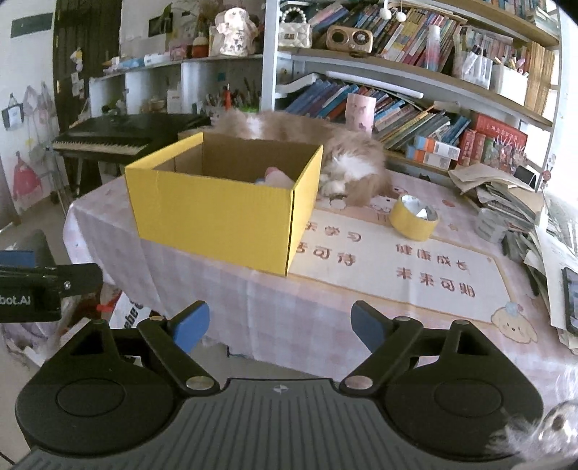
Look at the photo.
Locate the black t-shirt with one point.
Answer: I can't answer that: there isn't a black t-shirt in the photo.
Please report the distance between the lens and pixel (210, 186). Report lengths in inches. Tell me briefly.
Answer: 11.3 inches or so.
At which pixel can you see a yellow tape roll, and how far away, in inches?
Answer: (414, 219), 15.7 inches
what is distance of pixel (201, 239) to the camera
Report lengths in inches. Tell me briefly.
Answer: 13.3 inches, roughly.
